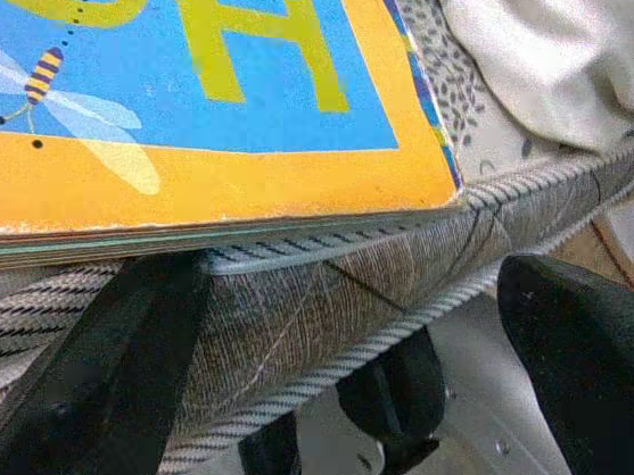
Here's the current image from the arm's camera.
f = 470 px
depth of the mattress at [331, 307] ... 12 centimeters
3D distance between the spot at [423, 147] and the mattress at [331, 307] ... 5 centimeters
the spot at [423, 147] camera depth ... 11 centimeters
